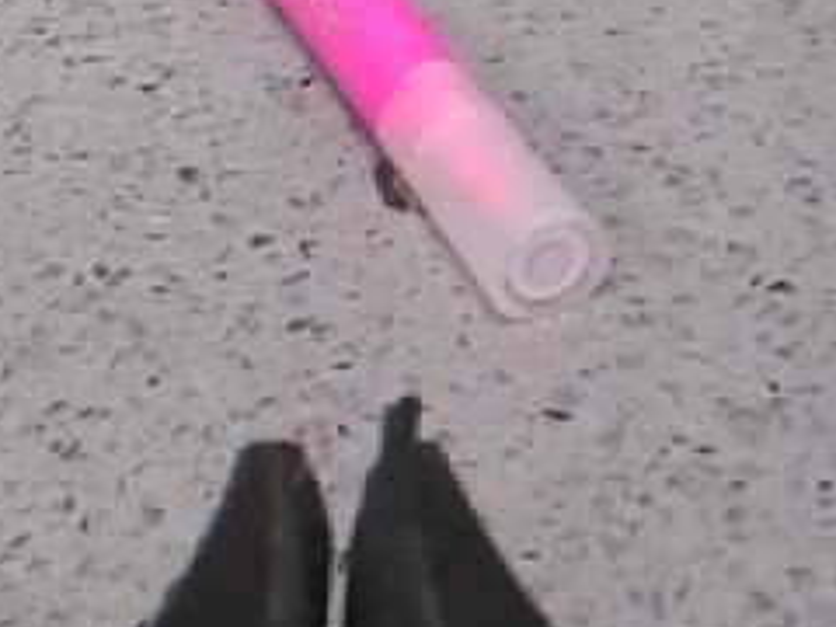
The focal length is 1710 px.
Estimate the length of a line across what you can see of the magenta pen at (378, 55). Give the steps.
True size ~ 1.5 cm
Endpoints: (339, 86), (424, 20)
Size in pixels = sqrt((424 - 339)**2 + (86 - 20)**2) = 108 px
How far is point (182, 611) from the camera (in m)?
0.088
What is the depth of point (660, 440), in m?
0.185
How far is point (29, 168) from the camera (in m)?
0.236
